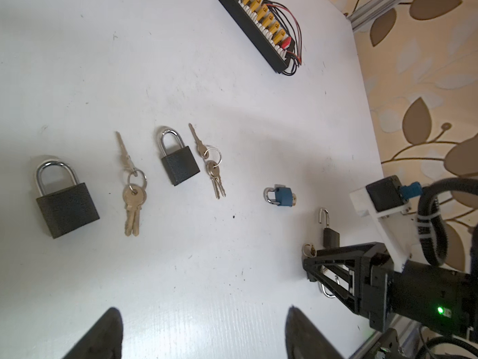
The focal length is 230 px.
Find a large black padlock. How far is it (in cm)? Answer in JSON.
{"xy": [66, 203], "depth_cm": 16.1}
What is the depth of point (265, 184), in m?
0.31
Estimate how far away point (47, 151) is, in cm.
16.9
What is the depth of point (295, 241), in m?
0.33
